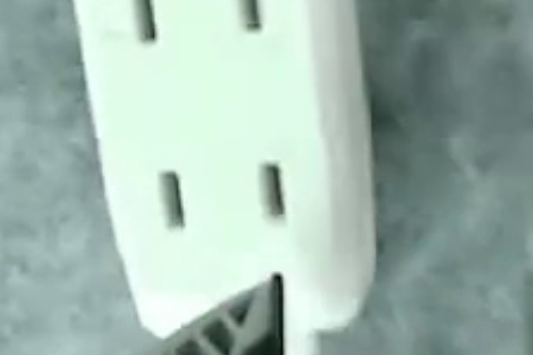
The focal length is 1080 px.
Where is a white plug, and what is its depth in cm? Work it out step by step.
Position in the image: (222, 44)
Endpoints: (100, 162), (369, 132)
Apparent size = sqrt((369 - 100)^2 + (162 - 132)^2) = 271 px
Physical size ≈ 3.4 cm
Distance = focal length * physical size / apparent size = 1080 * 3.4 / 271 = 13.5 cm
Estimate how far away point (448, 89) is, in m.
0.14
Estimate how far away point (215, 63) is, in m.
0.13
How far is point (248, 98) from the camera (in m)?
0.13
